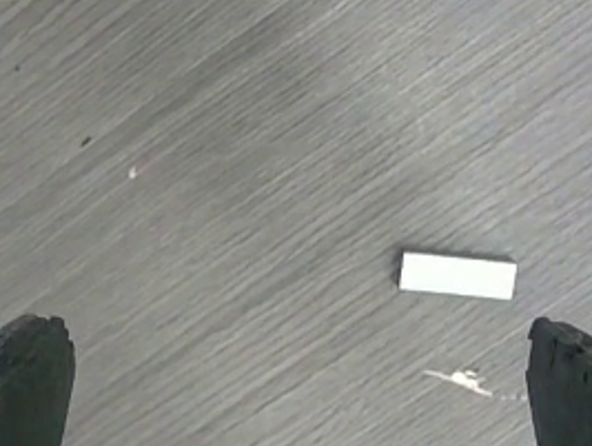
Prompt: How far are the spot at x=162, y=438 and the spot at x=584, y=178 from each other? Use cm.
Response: 16.1 centimeters.

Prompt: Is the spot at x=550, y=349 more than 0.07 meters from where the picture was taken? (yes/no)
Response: Yes.

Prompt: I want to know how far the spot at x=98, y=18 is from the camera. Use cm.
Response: 26.6 centimeters.

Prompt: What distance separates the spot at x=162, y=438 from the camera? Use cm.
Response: 29.0 centimeters.

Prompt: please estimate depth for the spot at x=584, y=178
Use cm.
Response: 27.2 centimeters.

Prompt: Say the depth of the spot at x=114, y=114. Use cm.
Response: 27.1 centimeters.

